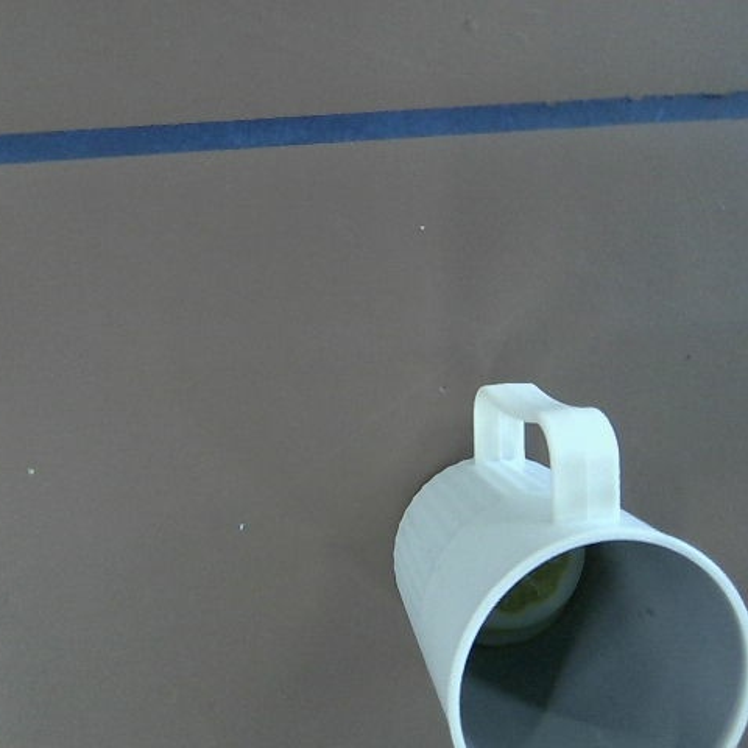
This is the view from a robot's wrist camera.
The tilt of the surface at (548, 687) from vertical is 17 degrees.
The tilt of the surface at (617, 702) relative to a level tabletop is 78 degrees.
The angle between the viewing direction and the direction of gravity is 11 degrees.
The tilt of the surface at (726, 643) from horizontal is 73 degrees.
